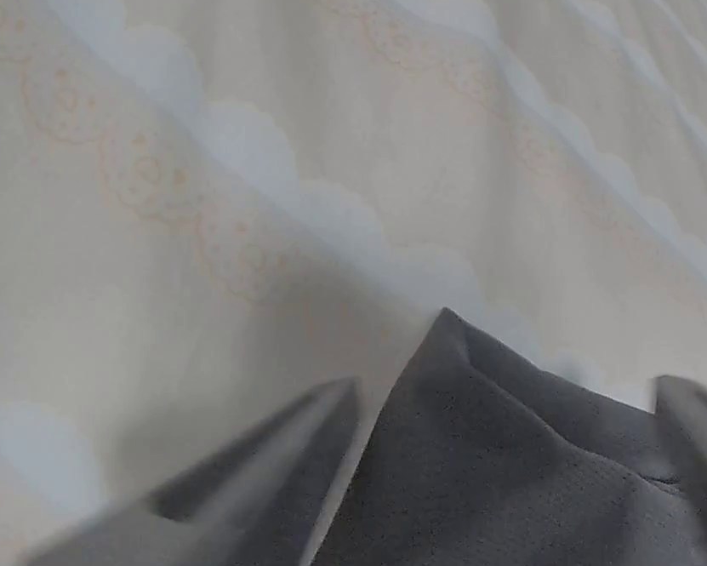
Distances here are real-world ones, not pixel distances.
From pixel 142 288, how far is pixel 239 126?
0.133 feet

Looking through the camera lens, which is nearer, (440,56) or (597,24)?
(440,56)

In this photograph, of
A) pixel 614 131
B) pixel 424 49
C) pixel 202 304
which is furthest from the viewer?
pixel 614 131

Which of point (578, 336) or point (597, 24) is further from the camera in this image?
point (597, 24)

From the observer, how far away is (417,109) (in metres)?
0.112

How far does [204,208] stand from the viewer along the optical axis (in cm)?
9.6

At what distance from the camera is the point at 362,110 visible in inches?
4.27

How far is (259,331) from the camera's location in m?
0.097

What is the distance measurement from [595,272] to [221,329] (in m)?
0.108

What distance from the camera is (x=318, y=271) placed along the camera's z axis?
0.102 meters

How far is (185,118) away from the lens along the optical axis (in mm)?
96

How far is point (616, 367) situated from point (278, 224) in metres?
0.108

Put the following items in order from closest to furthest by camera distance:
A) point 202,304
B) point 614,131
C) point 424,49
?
point 202,304 < point 424,49 < point 614,131

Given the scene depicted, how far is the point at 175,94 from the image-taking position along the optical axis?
96 mm

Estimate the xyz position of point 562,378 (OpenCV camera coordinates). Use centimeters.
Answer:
(5.7, 2.9, 11.8)

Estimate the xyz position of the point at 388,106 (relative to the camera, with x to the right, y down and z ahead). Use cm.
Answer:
(0.8, -4.6, 11.0)

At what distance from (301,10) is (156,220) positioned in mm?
65

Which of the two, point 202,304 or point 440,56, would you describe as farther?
point 440,56

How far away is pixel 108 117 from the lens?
3.61 inches

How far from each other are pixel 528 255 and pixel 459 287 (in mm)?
26

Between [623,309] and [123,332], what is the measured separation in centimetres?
13.8

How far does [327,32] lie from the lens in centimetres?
10.8

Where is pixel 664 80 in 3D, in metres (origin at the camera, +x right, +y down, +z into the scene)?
(0.148, -0.095, 0.161)
